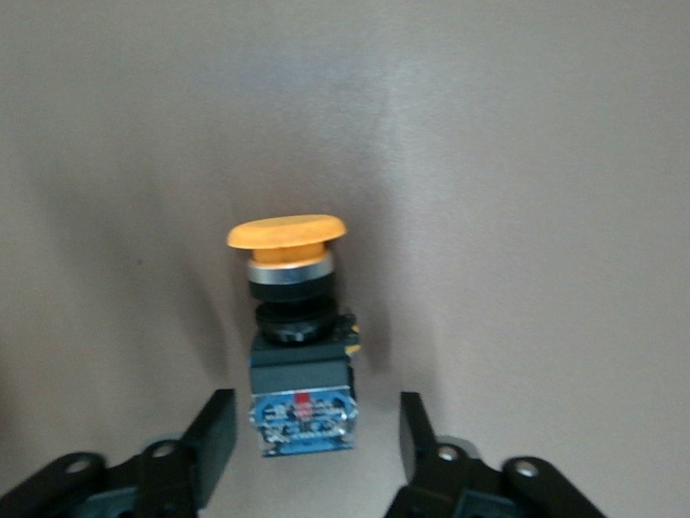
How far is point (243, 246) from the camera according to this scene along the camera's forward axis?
13.0 cm

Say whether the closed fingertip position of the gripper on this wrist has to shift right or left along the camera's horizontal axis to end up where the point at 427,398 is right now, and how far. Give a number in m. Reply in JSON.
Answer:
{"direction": "right", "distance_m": 0.043}

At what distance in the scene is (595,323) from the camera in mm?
164

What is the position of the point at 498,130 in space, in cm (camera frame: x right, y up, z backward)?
(5.4, 4.7, -15.0)

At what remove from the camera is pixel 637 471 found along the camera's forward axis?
176mm

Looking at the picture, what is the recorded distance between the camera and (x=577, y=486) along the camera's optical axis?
0.18 meters

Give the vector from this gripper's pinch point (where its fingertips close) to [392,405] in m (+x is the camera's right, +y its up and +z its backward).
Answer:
(0.029, 0.002, -0.002)

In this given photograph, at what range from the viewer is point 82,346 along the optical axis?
15.6cm

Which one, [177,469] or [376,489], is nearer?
[177,469]

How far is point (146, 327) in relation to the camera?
15.6 cm

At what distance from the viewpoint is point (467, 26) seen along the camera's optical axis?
14.3cm

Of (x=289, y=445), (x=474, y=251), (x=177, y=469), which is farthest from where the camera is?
(x=474, y=251)

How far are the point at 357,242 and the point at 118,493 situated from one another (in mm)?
103

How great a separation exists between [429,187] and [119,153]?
110 mm

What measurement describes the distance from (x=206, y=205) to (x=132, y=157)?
30mm

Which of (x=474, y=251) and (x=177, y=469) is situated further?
(x=474, y=251)

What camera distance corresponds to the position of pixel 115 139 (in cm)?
14.4

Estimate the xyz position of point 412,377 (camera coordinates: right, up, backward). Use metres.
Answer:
(0.025, -0.046, -0.164)

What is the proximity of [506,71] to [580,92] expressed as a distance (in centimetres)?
2.9

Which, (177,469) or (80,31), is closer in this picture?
(177,469)

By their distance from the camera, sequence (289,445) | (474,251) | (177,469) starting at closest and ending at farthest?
(177,469), (289,445), (474,251)

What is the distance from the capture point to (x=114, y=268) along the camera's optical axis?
15.1 cm

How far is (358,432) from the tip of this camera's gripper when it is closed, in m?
0.02

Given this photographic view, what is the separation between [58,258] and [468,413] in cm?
16.7

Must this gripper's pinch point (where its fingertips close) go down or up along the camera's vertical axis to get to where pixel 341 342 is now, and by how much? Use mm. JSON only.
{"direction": "up", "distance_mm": 34}

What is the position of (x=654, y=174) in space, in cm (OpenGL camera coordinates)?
(11.5, 3.2, -15.5)

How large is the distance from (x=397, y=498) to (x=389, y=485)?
0.302ft
